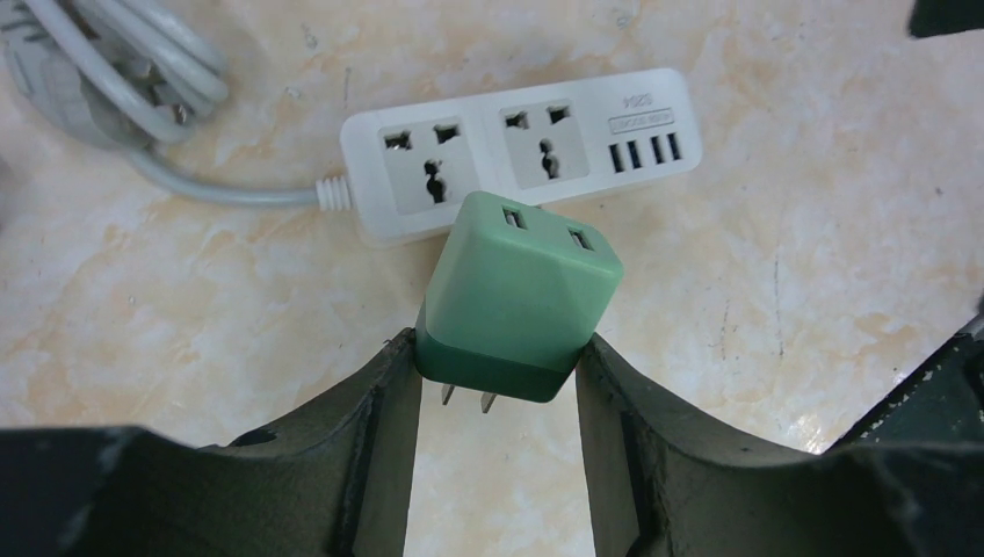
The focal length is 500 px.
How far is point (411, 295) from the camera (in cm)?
21.7
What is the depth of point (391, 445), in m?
0.098
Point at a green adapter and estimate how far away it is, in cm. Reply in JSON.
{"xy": [527, 273], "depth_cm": 11.3}
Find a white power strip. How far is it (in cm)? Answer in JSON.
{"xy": [544, 144], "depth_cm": 21.1}
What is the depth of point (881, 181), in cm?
30.9
